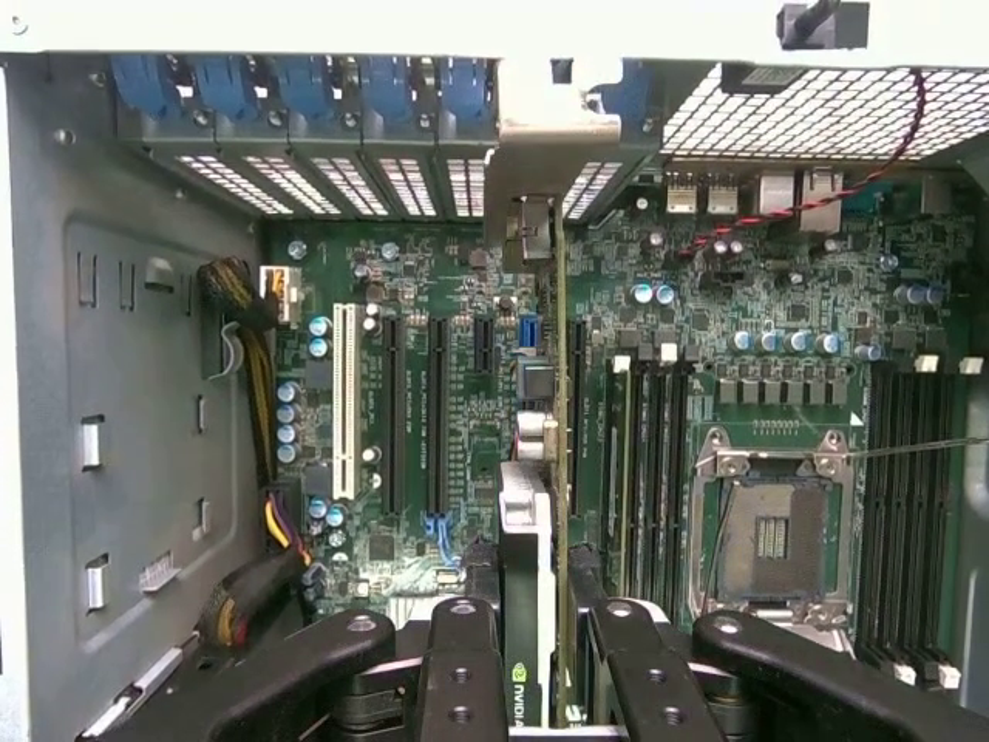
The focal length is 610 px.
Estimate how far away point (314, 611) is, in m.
0.28
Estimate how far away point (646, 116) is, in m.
0.17
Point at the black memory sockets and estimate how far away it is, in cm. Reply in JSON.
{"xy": [649, 462], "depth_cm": 28.1}
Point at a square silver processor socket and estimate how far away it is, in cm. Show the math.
Location: (768, 534)
Opposite edges: (689, 524), (852, 528)
Apparent size = √((852 - 689)² + (528 - 524)²) = 163 px
Real size ≈ 7.8 cm
Depth = focal length · real size / apparent size = 610 · 7.8 / 163 = 29.2 cm
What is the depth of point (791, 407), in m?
0.28
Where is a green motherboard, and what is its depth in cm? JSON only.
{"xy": [410, 263], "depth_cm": 27.7}
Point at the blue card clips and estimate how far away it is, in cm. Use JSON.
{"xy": [311, 85], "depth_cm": 15.3}
